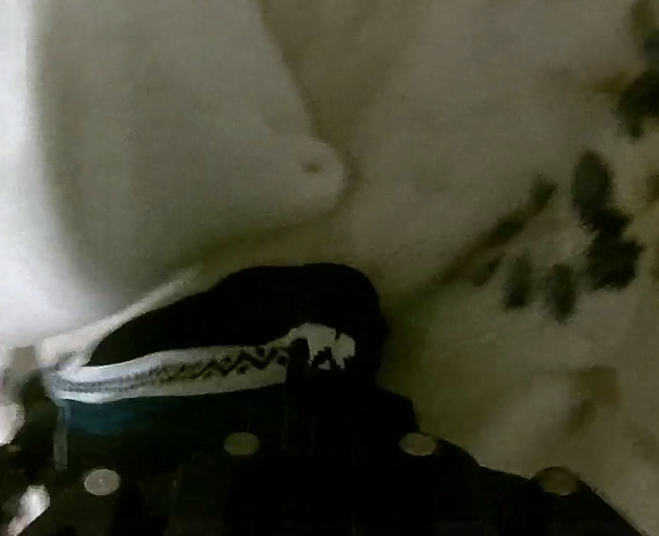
- Camera-to-point <588, 383> range?
- approx. 5.0in
- What's the camera depth reading for point <510, 413>?
- approx. 5.5in
- what is distance of point <561, 393> to the camera
- approx. 5.2in
- How far away from the viewer does point <570, 412> sit?
- approx. 5.2in
